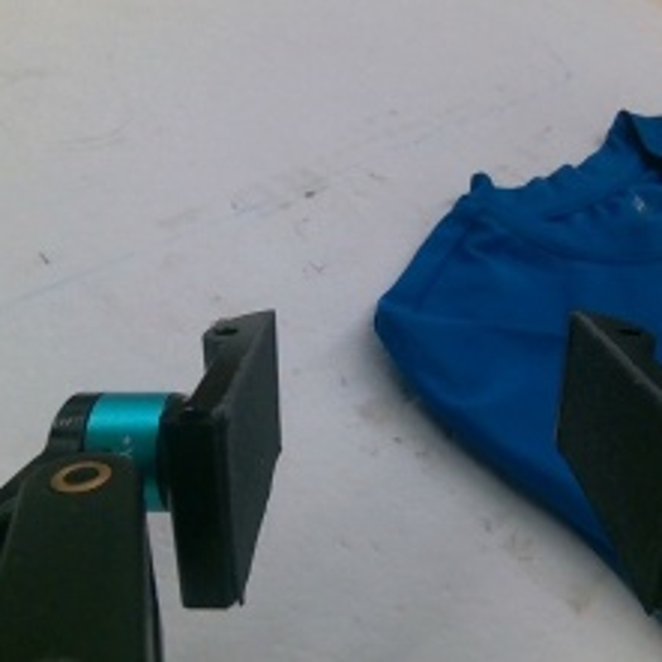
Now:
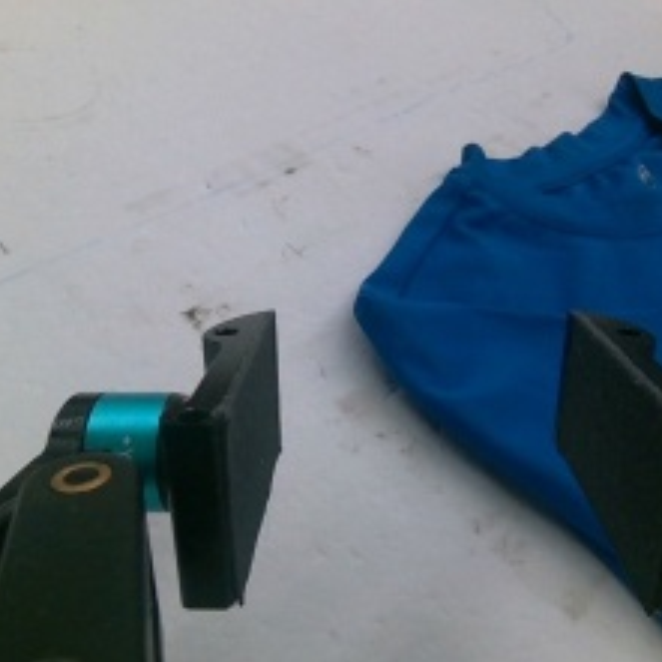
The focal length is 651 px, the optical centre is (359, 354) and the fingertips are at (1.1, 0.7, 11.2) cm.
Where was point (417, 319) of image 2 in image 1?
[431, 332]
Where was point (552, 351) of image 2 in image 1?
[555, 360]
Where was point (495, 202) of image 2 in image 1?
[502, 227]
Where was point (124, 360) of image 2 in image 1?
[159, 365]
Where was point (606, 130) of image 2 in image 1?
[604, 163]
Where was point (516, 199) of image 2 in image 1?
[521, 225]
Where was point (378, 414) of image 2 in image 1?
[396, 421]
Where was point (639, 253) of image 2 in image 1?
[636, 278]
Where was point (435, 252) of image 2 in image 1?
[447, 272]
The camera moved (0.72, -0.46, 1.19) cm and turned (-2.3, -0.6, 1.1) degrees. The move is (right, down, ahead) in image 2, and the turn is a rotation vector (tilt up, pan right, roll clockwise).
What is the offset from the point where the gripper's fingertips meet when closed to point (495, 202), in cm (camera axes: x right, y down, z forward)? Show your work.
Same point in image 1: (502, 227)
Lens distortion: small
With the camera's turn undone = (502, 227) rotated by (2.3, 0.6, -1.1) degrees = (508, 196)
Shift in x = 508 − 495 = 13 px
Pixels from centre = 508 − 359 = 149 px
Depth = (focal length × move right − pixels from centre × move ahead) ÷ shift = (651 × 0.72 − 149 × 1.19) ÷ 13 = (468.72 − 177.31) ÷ 13 = 291.41 ÷ 13 = 22.4 cm
Right of the camera = (x − centre x) × depth ÷ focal length = (495 − 359) × 22.4 ÷ 651 = 4.7 cm
Down from the camera = (y − centre y) × depth ÷ focal length = (202 − 354) × 22.4 ÷ 651 = -5.2 cm
Offset = (right, down, depth) − fingertips = (4.7, -5.2, 22.4) − (1.1, 0.7, 11.2) = (3.6, -5.9, 11.2) cm
Is that point where the fingertips would close? no
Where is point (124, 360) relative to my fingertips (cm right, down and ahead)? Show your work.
Same point in image 1: (159, 365)
Lens distortion: small
With the camera's turn undone = (159, 365) rotated by (2.3, 0.6, -1.1) degrees = (166, 343)
Shift in x = 166 − 124 = 42 px
Pixels from centre = 166 − 359 = -193 px
Depth = (focal length × move right − pixels from centre × move ahead) ÷ shift = (651 × 0.72 − (-193) × 1.19) ÷ 42 = (468.72 − (-229.67)) ÷ 42 = 698.39 ÷ 42 = 16.6 cm
Right of the camera = (x − centre x) × depth ÷ focal length = (124 − 359) × 16.6 ÷ 651 = -6.0 cm
Down from the camera = (y − centre y) × depth ÷ focal length = (360 − 354) × 16.6 ÷ 651 = 0.2 cm
Offset = (right, down, depth) − fingertips = (-6.0, 0.2, 16.6) − (1.1, 0.7, 11.2) = (-7.1, -0.5, 5.4) cm
Is that point where the fingertips would close? no
